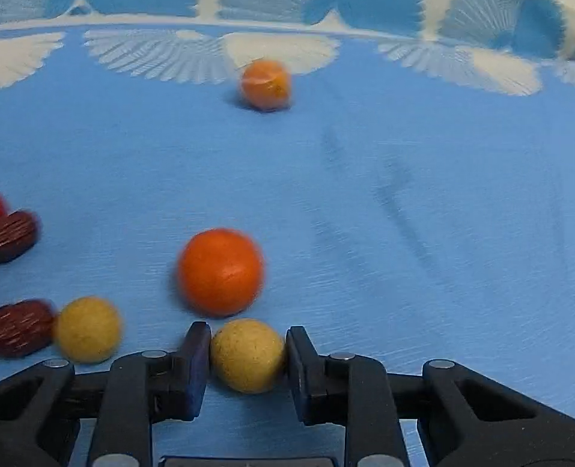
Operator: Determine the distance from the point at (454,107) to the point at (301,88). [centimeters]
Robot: roughly 14.6 cm
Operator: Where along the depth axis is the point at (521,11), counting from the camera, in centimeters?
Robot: roughly 57.4 cm
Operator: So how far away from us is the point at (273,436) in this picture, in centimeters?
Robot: roughly 14.7 cm
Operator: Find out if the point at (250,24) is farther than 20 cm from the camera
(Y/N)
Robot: Y
